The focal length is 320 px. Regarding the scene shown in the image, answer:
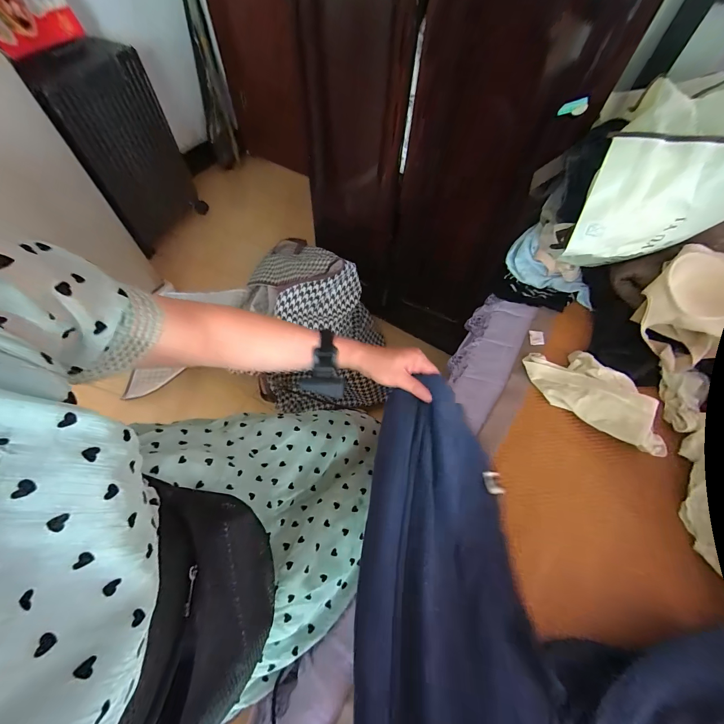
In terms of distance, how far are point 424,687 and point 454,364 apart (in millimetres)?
602

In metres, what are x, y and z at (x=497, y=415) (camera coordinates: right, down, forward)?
(0.250, 0.100, 0.598)

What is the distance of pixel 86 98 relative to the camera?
3.153ft

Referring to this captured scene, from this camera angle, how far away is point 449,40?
2.218 ft

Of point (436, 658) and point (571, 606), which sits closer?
point (436, 658)

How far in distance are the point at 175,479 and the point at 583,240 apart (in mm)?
741

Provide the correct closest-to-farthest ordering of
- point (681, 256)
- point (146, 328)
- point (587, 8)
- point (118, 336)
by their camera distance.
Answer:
point (118, 336) < point (146, 328) < point (681, 256) < point (587, 8)

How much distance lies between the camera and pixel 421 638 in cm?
33.6

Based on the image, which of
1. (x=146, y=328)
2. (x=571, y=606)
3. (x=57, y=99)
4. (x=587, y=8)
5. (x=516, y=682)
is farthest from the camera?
(x=57, y=99)

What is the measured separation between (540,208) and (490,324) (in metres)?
0.296

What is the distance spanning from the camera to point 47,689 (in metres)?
0.172

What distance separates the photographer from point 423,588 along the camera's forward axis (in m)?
0.367

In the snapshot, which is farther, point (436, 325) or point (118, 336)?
point (436, 325)

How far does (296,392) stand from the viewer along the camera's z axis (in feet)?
3.228

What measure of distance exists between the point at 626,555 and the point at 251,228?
1.748 metres

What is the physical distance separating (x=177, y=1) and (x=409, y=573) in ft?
6.550

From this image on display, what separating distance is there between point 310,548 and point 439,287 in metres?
0.903

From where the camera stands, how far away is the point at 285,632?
406 mm

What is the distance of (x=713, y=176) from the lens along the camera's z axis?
1.611 ft

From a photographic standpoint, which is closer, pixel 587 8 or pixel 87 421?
pixel 87 421

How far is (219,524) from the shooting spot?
1.148 ft

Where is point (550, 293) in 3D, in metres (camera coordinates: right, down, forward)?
(0.446, -0.162, 0.765)

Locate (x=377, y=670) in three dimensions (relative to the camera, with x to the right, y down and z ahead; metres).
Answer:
(0.015, 0.301, 0.315)
